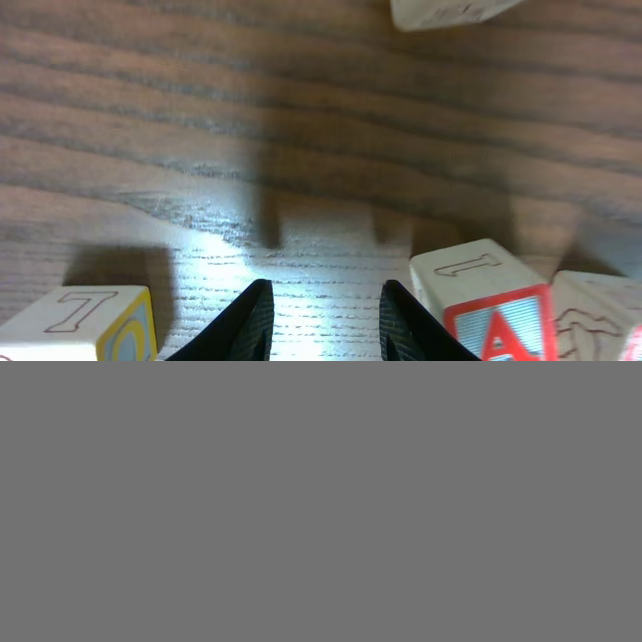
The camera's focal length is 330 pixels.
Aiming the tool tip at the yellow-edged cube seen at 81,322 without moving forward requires 0.067 metres to the left and 0.003 metres down.
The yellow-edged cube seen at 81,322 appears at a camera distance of 0.090 metres.
